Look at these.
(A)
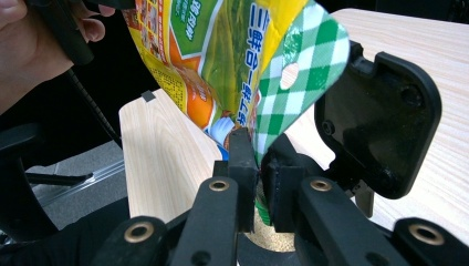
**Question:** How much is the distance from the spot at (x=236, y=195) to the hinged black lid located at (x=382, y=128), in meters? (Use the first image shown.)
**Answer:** 0.082

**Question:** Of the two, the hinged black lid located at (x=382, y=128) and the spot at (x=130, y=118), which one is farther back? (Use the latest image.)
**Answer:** spot at (x=130, y=118)

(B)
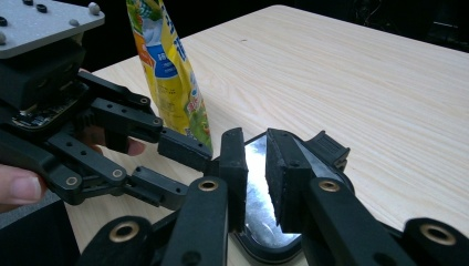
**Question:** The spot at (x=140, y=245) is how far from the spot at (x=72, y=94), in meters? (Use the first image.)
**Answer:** 1.341

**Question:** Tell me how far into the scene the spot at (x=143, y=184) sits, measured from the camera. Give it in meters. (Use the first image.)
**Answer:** 0.310

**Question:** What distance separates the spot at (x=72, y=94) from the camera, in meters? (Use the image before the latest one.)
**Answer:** 1.143

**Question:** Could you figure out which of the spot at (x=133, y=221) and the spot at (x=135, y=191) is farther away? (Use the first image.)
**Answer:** spot at (x=135, y=191)

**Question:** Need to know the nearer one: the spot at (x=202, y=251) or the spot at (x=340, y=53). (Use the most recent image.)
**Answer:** spot at (x=202, y=251)

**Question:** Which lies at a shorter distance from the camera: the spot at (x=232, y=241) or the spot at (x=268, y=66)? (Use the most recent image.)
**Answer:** spot at (x=232, y=241)

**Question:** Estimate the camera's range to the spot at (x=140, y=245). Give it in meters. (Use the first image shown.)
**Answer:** 0.054

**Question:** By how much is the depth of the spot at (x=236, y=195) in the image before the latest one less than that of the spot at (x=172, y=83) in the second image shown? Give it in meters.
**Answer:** 0.135

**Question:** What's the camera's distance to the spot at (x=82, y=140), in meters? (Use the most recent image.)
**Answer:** 0.188

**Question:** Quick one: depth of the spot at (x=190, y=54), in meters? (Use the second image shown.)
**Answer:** 0.461

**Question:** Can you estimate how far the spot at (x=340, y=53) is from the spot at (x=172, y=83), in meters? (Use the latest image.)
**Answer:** 0.343

